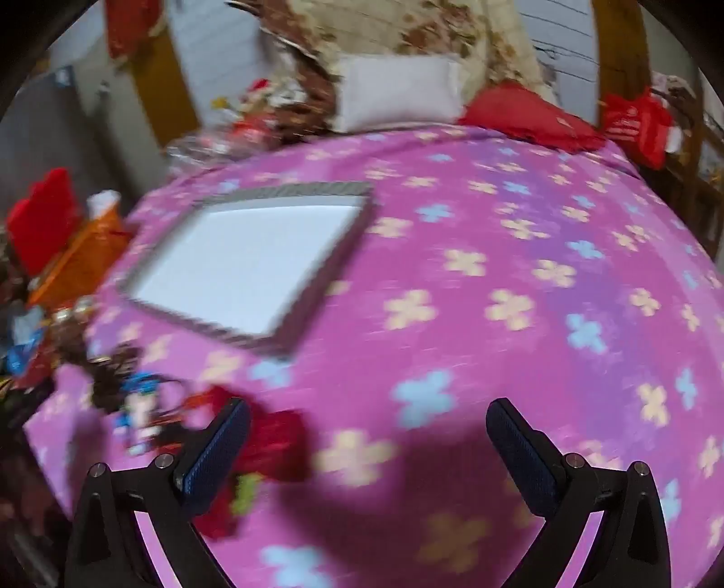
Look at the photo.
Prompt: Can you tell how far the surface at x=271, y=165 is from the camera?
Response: approx. 54.3 cm

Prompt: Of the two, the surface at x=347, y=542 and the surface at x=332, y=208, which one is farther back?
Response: the surface at x=332, y=208

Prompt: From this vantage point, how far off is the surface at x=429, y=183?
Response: approx. 35.3 cm

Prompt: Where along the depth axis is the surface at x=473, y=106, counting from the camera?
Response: approx. 60.2 cm

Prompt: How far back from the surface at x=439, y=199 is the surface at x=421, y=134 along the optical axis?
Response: approx. 12.2 cm

